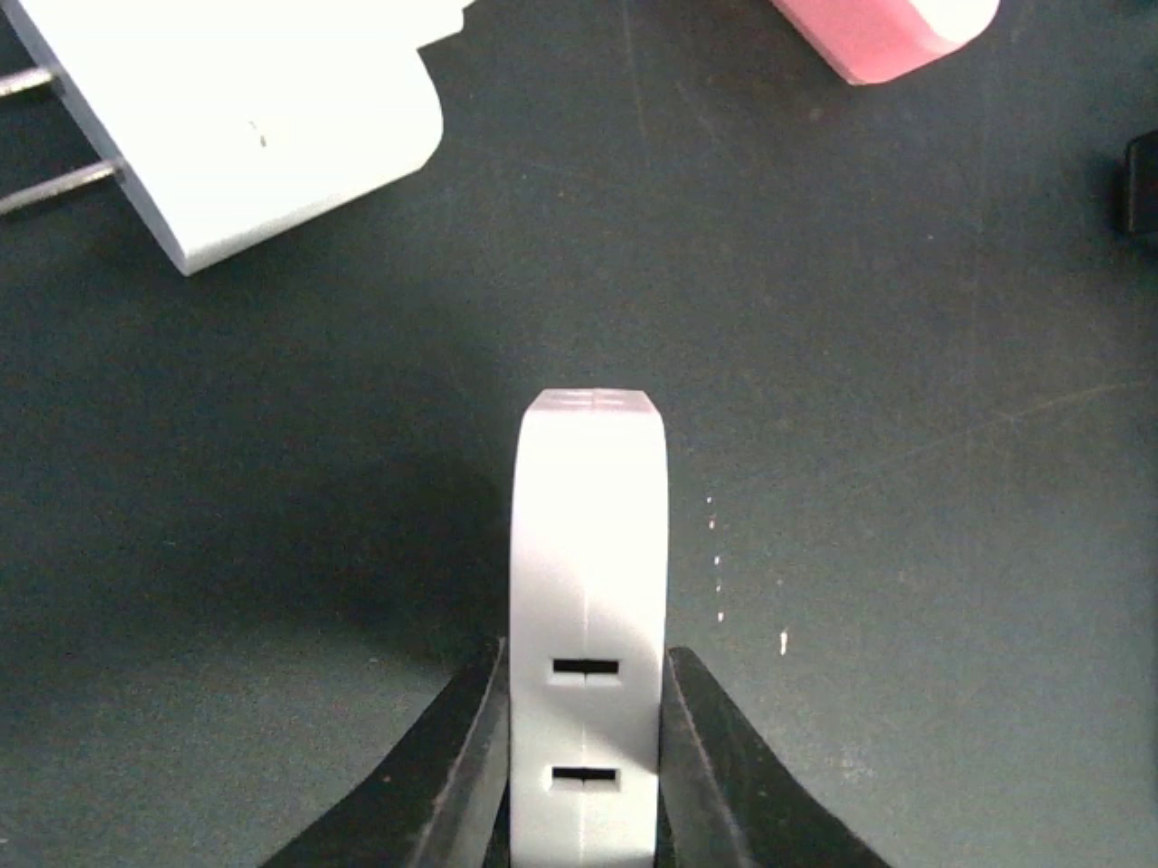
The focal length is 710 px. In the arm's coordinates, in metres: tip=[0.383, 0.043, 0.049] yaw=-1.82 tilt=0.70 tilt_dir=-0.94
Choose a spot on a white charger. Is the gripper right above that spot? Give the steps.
White charger: pixel (236, 109)
Going straight down, the gripper lands at: (585, 685)
Offset right in the image ~ -0.045 m
Offset up in the image ~ 0.075 m
Image right, in the arm's axes = (cos(yaw), sin(yaw)) = (cos(-1.82), sin(-1.82)) = (-0.247, -0.969)
Image up, in the arm's axes = (-sin(yaw), cos(yaw)) = (0.969, -0.247)
Move = offset right * image right + offset up * image up = -0.045 * (-0.247, -0.969) + 0.075 * (0.969, -0.247) = (0.084, 0.025) m
Target = tip + move = (0.383, 0.043) + (0.084, 0.025) = (0.467, 0.068) m
Length of the move = sqrt(0.084**2 + 0.025**2) = 0.088 m
Lined up (within 0.02 m)? 0.088 >= 0.02, so no
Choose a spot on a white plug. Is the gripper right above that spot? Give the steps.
White plug: pixel (583, 543)
Going straight down, the gripper lands at: (585, 685)
Offset right in the image ~ -0.009 m
Offset up in the image ~ 0.020 m
Image right, in the arm's axes = (cos(yaw), sin(yaw)) = (cos(-1.82), sin(-1.82)) = (-0.247, -0.969)
Image up, in the arm's axes = (-sin(yaw), cos(yaw)) = (0.969, -0.247)
Move = offset right * image right + offset up * image up = -0.009 * (-0.247, -0.969) + 0.020 * (0.969, -0.247) = (0.022, 0.004) m
Target = tip + move = (0.383, 0.043) + (0.022, 0.004) = (0.405, 0.047) m
Length of the move = sqrt(0.022**2 + 0.004**2) = 0.022 m
Lined up (within 0.02 m)? 0.022 >= 0.02, so no
